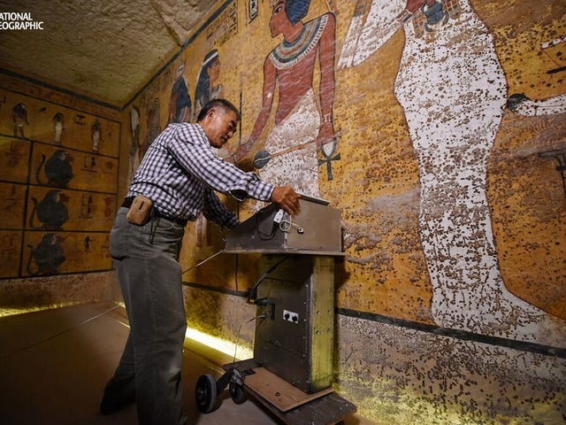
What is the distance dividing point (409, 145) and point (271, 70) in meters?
1.49

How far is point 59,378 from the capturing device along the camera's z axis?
1968mm

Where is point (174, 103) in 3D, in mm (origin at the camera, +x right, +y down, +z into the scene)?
(-1501, -1511, 3660)

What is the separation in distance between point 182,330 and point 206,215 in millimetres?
810

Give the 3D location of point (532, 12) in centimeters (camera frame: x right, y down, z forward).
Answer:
(110, -88, 117)

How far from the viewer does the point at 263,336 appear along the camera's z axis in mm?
1784

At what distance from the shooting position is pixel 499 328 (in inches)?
46.1

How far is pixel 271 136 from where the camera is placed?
90.7 inches

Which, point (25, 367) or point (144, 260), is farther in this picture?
point (25, 367)

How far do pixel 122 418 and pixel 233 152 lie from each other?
2.18 metres

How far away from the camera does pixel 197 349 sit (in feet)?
8.45

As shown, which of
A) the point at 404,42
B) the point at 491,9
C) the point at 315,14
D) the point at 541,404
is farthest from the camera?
the point at 315,14

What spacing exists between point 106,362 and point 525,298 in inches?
115

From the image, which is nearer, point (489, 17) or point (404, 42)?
point (489, 17)

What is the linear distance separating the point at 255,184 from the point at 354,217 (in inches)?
28.7

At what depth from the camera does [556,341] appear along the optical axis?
41.2 inches

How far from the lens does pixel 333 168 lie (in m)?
1.82

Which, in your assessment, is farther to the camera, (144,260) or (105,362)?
(105,362)

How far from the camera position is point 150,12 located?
3201 mm

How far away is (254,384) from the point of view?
5.04 ft

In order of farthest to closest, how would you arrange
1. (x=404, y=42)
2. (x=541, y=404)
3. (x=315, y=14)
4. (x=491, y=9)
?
(x=315, y=14)
(x=404, y=42)
(x=491, y=9)
(x=541, y=404)

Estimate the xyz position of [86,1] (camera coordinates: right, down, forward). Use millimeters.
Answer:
(-2250, -2410, 3018)

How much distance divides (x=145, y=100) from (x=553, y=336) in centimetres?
533
